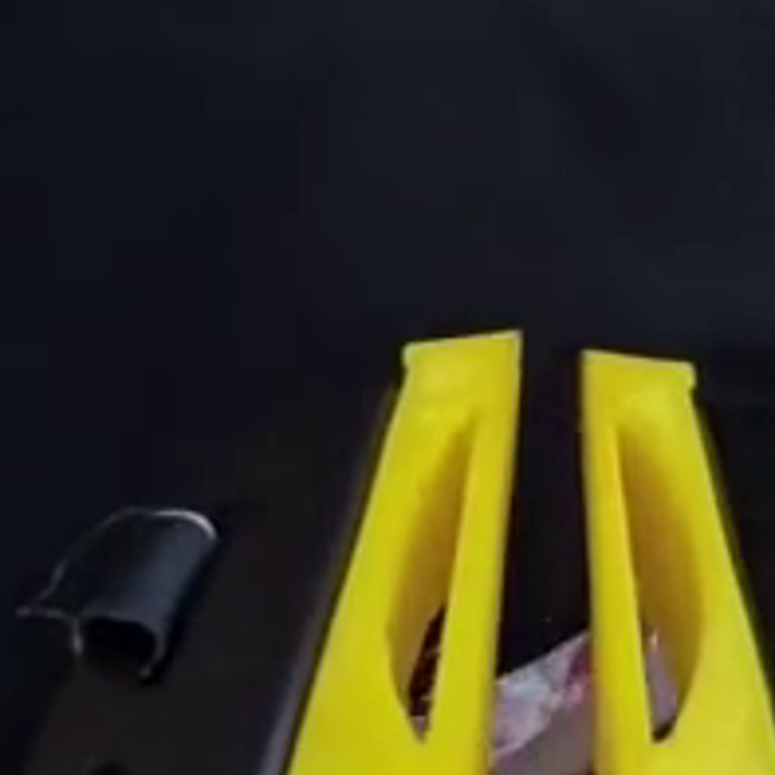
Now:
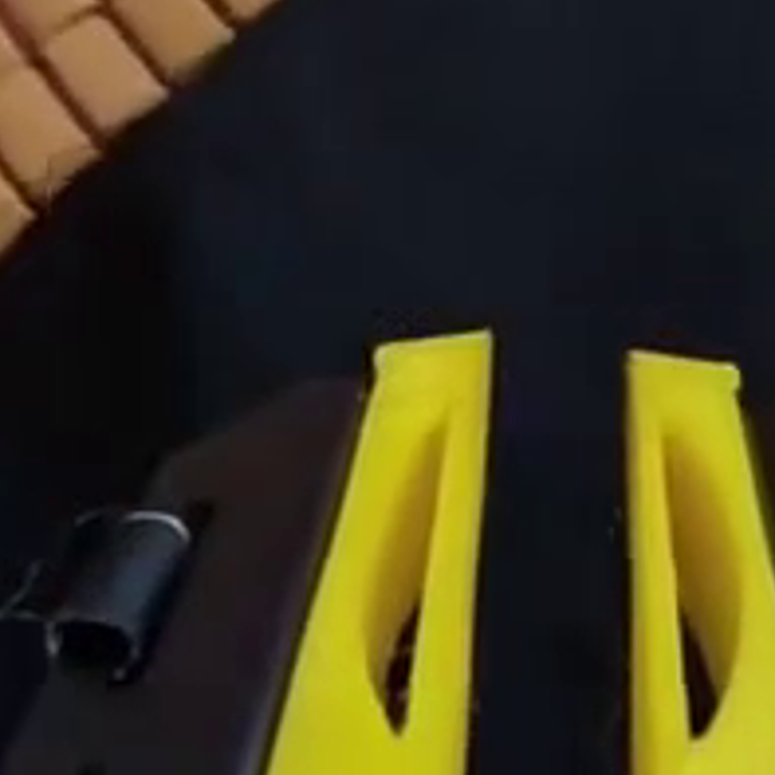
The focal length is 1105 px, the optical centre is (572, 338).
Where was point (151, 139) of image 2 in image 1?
out of view
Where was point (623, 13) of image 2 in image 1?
out of view
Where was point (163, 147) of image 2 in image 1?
out of view
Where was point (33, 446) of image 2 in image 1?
out of view
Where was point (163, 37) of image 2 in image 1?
out of view
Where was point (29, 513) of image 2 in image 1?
out of view
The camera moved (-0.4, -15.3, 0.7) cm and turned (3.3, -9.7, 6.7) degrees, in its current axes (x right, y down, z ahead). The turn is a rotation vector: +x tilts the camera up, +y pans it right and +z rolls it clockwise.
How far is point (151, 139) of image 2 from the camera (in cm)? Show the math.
Match in image 1: out of view, so can't triangulate
Estimated depth ≈ 29.0 cm
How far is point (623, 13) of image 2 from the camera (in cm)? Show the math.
Match in image 1: out of view, so can't triangulate
Estimated depth ≈ 30.0 cm
